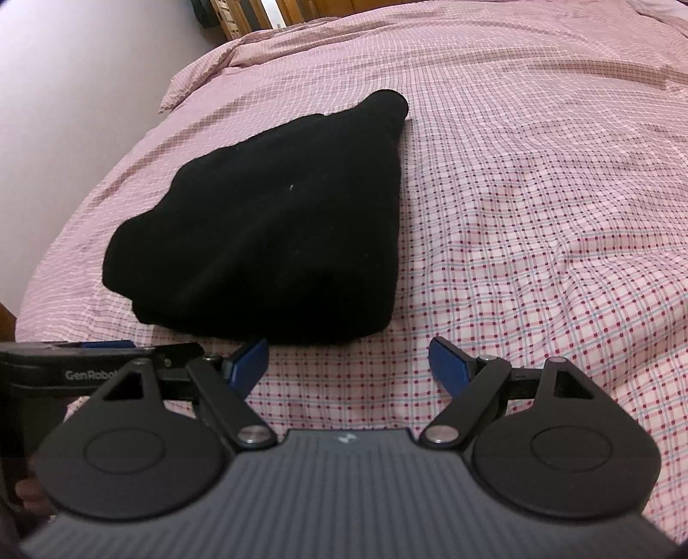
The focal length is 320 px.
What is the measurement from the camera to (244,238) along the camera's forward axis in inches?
5.81

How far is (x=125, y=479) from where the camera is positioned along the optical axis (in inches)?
1.40

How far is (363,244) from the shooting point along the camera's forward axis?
0.451 feet

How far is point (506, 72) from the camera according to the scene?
36.2 centimetres

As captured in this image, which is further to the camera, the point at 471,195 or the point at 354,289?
the point at 471,195

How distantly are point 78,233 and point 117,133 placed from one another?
5.506ft

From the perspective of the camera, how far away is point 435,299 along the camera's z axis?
169 millimetres

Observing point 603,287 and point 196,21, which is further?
point 196,21

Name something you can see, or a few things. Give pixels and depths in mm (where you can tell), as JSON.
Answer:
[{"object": "wall", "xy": [64, 86]}, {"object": "bedsheet", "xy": [537, 214], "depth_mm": 190}]

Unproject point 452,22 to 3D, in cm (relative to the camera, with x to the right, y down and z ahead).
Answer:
(28.8, -69.3, 67.6)

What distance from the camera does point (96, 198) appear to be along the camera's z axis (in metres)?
0.522

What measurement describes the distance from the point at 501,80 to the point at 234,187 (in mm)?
384

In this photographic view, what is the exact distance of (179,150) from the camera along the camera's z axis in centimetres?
51.8

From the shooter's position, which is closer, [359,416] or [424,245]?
[359,416]

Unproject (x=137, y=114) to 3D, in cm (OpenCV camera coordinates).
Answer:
(-150.0, -107.7, 169.4)

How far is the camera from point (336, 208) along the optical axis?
143mm

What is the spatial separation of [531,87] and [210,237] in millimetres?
409

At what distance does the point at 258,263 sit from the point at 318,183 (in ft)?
0.161
